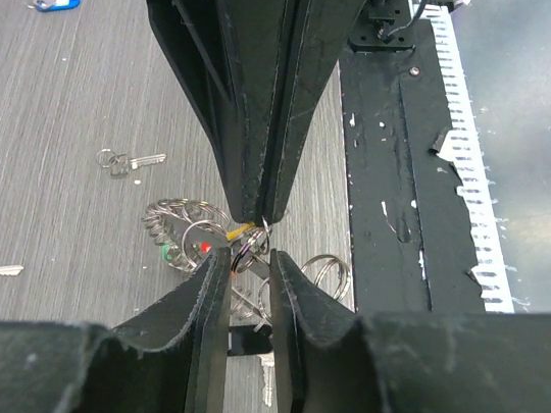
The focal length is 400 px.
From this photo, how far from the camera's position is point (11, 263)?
1.052 feet

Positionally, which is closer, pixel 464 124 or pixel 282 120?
pixel 282 120

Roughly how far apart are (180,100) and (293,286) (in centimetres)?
33.0

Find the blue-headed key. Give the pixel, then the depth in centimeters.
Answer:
[58,0], 43.7 centimeters

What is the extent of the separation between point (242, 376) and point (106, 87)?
11.96 inches

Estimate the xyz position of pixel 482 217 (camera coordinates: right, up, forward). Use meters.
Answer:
(0.180, -0.010, 0.356)

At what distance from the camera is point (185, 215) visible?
1.098 ft

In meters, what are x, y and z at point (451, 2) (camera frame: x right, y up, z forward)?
(0.200, 0.232, 0.460)

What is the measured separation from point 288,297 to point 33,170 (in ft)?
1.138

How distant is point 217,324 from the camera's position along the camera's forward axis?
0.096 m

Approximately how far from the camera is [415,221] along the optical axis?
1.155 ft

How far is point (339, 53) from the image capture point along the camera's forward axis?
99 mm

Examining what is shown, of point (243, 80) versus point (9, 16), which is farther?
point (9, 16)

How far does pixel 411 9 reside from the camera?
450 millimetres

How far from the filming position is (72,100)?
0.388 metres

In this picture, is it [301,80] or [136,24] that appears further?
[136,24]

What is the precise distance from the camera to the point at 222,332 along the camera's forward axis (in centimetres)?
11.5

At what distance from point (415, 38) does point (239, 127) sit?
401mm
